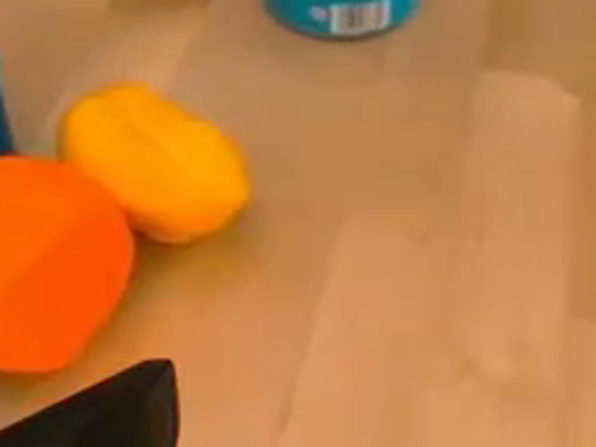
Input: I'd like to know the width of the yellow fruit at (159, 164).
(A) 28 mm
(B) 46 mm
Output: B
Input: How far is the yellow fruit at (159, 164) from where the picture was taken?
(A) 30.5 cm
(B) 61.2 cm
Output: A
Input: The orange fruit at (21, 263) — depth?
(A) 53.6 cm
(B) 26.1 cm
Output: B
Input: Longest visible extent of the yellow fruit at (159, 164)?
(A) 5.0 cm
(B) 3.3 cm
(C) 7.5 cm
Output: C
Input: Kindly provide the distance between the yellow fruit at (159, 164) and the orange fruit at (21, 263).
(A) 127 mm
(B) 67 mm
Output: B
